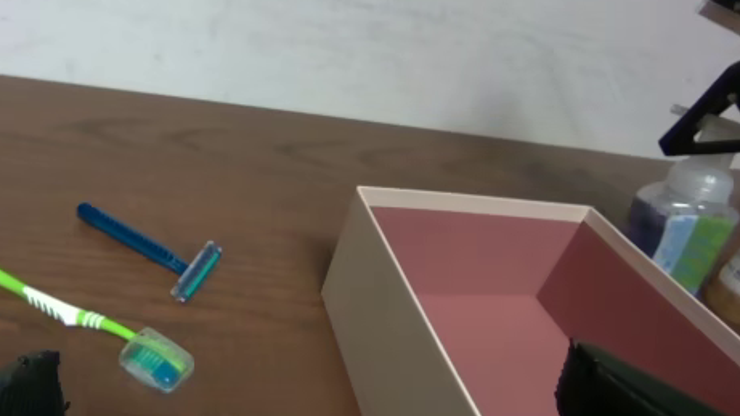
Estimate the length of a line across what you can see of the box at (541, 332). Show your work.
Actual size ≈ 22.1 cm
Edges: (336, 332), (732, 332)
Size in the image = 732 - 336 = 396 px
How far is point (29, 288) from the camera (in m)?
0.311
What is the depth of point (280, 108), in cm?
64.0
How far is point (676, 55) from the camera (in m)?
0.710
